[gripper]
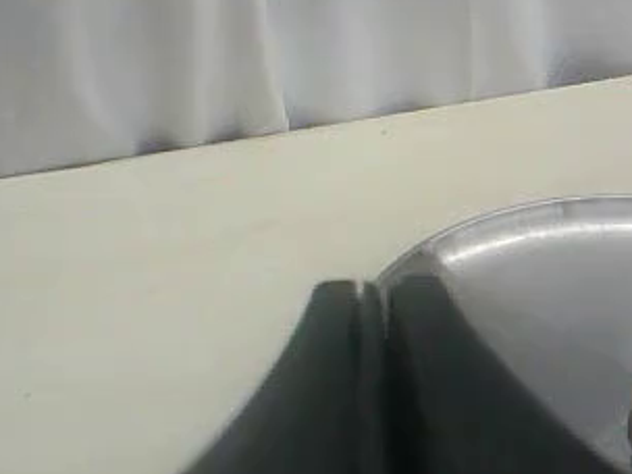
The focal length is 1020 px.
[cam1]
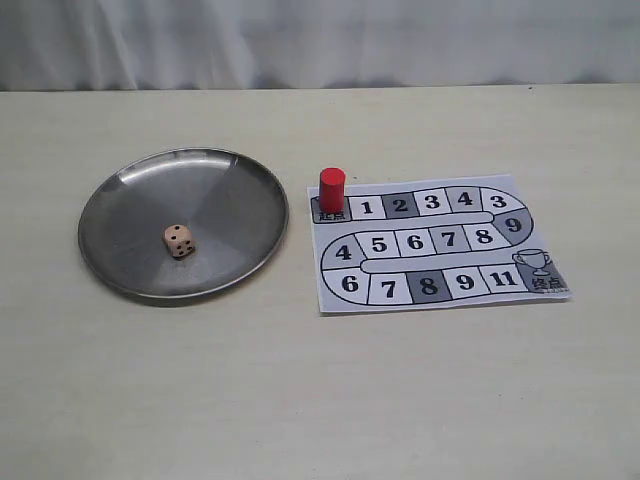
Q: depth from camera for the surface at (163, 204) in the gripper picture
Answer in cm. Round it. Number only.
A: 63
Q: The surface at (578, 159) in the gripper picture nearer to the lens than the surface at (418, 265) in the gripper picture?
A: Nope.
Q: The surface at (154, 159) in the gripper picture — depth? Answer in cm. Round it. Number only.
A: 68
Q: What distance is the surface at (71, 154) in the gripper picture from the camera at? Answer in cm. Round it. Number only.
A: 69
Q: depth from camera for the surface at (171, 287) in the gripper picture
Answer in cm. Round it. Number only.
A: 55
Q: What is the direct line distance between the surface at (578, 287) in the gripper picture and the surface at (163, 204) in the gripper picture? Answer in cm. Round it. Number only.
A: 26
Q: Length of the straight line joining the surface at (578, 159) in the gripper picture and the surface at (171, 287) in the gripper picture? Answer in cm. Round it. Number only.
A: 26
